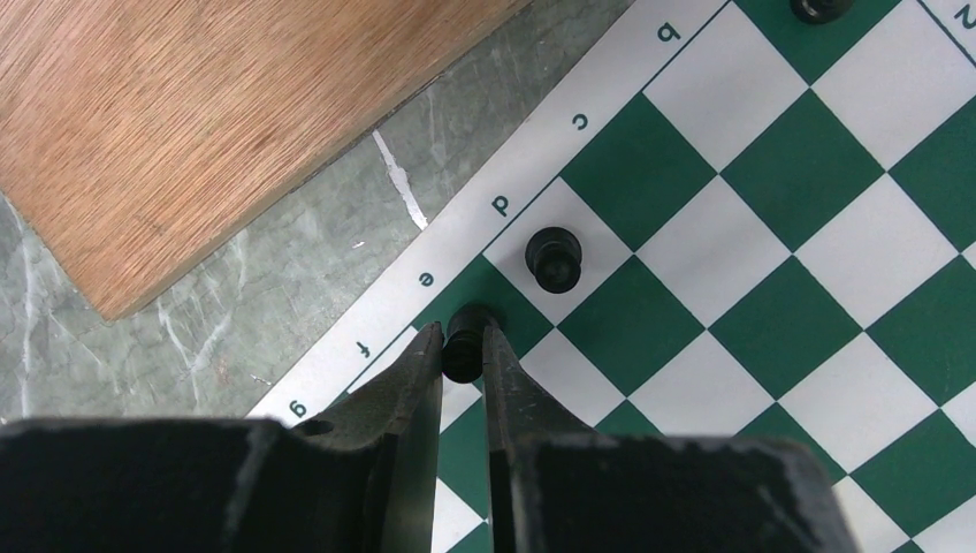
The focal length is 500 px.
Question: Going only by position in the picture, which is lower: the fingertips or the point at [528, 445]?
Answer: the point at [528, 445]

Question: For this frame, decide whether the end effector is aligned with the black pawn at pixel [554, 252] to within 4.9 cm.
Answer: yes

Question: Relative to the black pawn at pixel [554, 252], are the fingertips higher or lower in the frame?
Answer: lower

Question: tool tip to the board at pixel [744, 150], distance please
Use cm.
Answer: 10.7 cm

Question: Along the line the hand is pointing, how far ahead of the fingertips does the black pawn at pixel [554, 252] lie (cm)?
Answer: 1.6 cm

